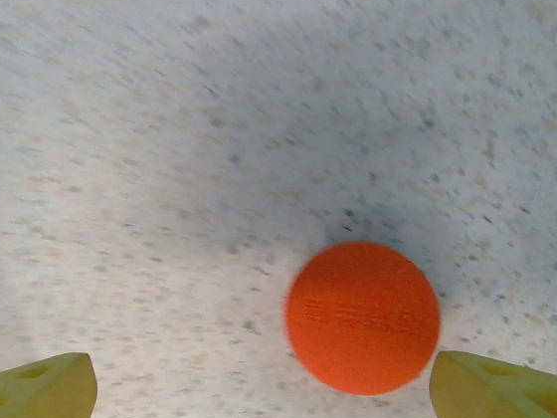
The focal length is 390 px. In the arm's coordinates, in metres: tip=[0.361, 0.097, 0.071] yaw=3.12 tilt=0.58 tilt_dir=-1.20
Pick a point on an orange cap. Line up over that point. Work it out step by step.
Orange cap: pixel (364, 311)
Spot straight below the gripper: (290, 338)
Error right in the picture ≈ 0.025 m
Error up in the picture ≈ 0.010 m
Picture right, in the arm's axes = (cos(yaw), sin(yaw)) = (cos(3.12), sin(3.12)) = (-1.000, 0.022)
Picture up, in the arm's axes = (-sin(yaw), cos(yaw)) = (-0.022, -1.000)
Move = error right × picture right + error up × picture up = 0.025 × (-1.000, 0.022) + 0.010 × (-0.022, -1.000) = (-0.025, -0.009) m
Goal = tip + move = (0.361, 0.097) + (-0.025, -0.009) = (0.336, 0.088) m
Length of the move = √((-0.025)² + (-0.009)²) = 0.027 m
Lined up to begin with (within 0.02 m)? 0.027 ≥ 0.02, so no
